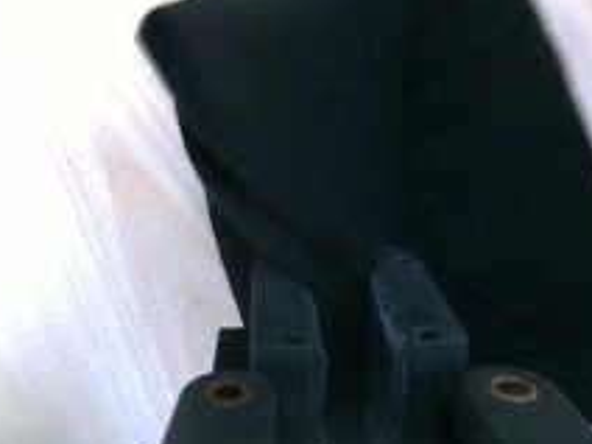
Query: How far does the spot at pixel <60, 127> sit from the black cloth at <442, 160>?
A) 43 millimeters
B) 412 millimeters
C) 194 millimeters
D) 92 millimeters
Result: D
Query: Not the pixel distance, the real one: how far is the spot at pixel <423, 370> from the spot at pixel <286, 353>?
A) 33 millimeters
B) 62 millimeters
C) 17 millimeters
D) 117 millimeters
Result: C
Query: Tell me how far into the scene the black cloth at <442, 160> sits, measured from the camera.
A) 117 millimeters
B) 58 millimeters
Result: A
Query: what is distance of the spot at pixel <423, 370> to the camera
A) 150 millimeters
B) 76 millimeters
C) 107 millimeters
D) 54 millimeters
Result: B
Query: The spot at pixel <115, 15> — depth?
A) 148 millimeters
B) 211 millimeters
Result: A
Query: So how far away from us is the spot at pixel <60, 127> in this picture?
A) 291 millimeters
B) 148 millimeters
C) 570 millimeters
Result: B
